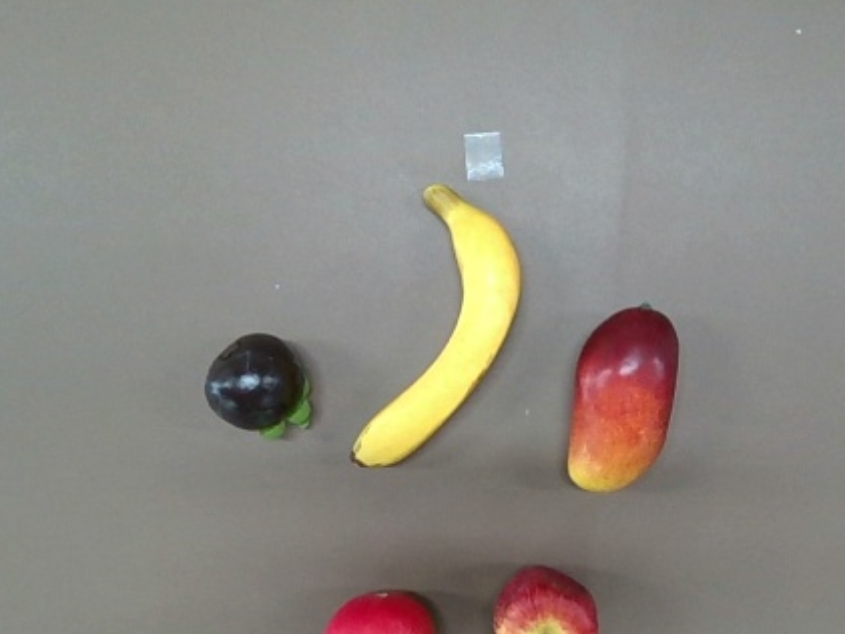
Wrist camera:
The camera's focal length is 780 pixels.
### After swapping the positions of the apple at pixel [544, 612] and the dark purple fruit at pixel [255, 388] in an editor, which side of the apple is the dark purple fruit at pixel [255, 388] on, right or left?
right

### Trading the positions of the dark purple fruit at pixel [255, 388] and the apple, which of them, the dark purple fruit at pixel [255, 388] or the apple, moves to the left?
the apple

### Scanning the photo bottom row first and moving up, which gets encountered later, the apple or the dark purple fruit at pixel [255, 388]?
the dark purple fruit

